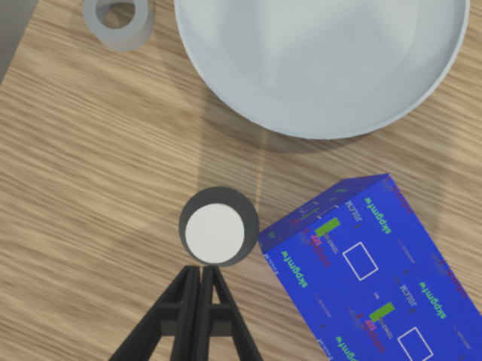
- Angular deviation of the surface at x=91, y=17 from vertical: 90°
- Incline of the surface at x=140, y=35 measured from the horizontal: 89°
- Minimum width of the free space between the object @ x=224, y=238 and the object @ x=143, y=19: 138 mm
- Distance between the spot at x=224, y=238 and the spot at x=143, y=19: 197 mm
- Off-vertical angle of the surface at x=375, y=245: 90°
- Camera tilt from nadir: 2°
